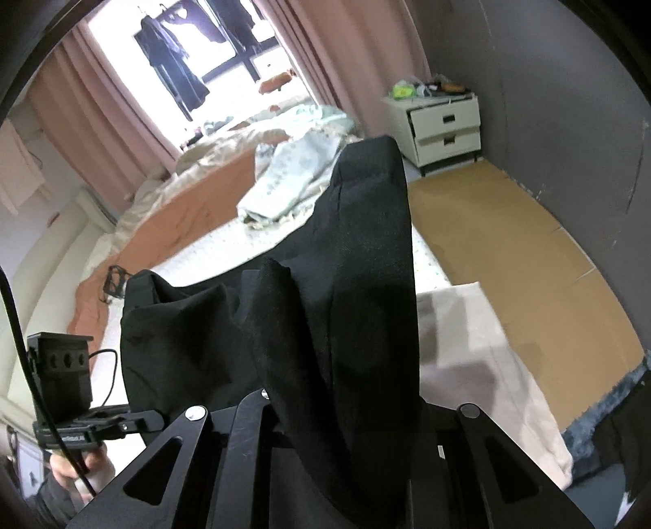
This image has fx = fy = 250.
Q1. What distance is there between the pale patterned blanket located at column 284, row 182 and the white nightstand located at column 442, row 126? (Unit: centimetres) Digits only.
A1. 90.1

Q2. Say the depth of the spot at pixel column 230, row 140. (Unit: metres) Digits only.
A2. 0.932

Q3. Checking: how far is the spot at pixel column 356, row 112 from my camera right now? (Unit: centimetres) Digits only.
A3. 127.2

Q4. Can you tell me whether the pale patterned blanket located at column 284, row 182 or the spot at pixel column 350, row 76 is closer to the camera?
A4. pale patterned blanket located at column 284, row 182

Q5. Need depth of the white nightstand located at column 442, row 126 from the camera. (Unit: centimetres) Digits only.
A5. 100.0

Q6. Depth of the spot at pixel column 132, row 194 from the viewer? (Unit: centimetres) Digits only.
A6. 142.3

